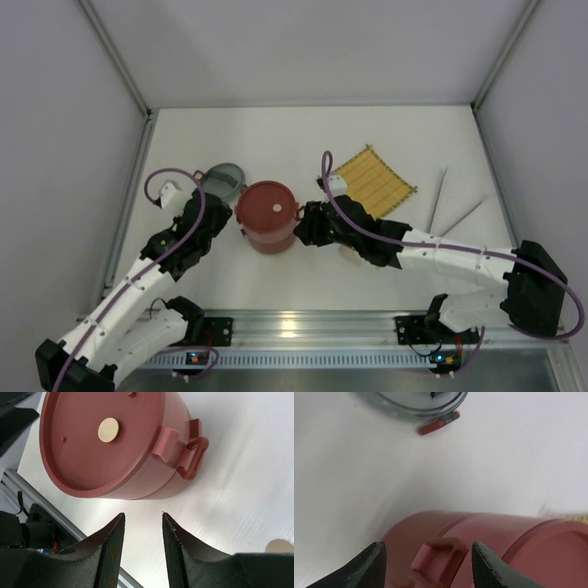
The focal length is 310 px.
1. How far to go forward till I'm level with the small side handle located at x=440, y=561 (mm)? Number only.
19
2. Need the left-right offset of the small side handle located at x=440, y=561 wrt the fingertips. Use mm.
9 right
